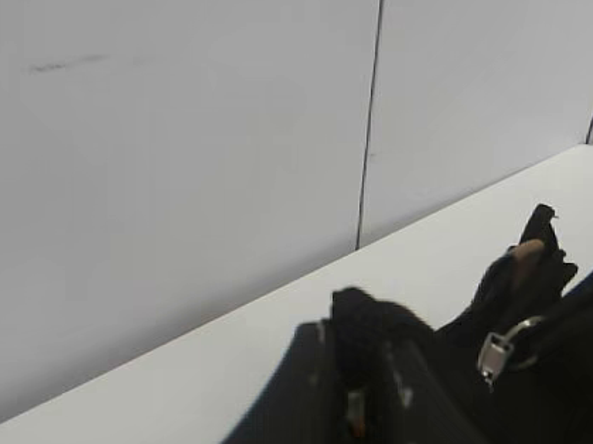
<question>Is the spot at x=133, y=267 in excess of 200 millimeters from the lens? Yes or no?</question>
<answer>yes</answer>
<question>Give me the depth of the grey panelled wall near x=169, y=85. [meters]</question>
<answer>0.467</answer>
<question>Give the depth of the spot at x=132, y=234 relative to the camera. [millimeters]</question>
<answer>504</answer>
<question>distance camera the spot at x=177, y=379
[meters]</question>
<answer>0.512</answer>
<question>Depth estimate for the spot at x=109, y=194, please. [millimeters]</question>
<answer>477</answer>
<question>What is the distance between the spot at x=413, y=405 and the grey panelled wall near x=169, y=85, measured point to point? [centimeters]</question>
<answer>40.7</answer>
